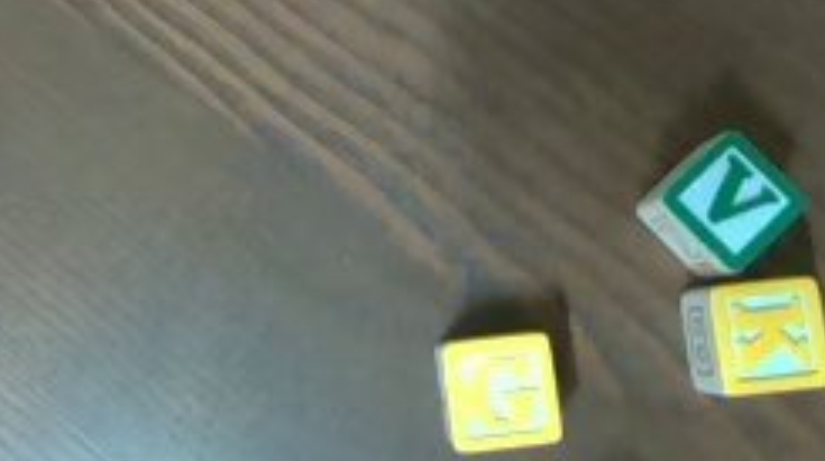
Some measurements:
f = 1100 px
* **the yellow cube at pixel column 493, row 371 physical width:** 3.1cm
